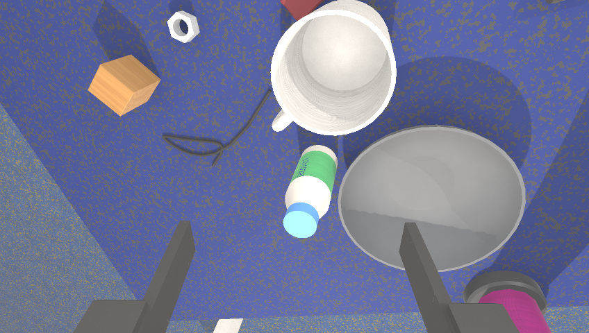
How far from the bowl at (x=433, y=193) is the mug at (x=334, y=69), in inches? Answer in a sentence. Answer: The distance of the mug at (x=334, y=69) from the bowl at (x=433, y=193) is about 7.0 in.
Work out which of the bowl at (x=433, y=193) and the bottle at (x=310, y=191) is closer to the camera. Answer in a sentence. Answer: Looking at the bowl at (x=433, y=193) and the bottle at (x=310, y=191), what sits nearer the lens is the bottle.
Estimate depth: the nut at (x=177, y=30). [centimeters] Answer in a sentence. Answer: From where the picture was taken, the nut at (x=177, y=30) is about 35.4 cm away.
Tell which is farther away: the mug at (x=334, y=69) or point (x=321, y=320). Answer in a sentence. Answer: Of the mug at (x=334, y=69) and point (x=321, y=320), the camera is farther from point (x=321, y=320).
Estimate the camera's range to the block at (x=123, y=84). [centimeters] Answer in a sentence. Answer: The block at (x=123, y=84) has a depth from the camera of 34.6 cm.
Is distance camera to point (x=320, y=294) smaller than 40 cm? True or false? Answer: False
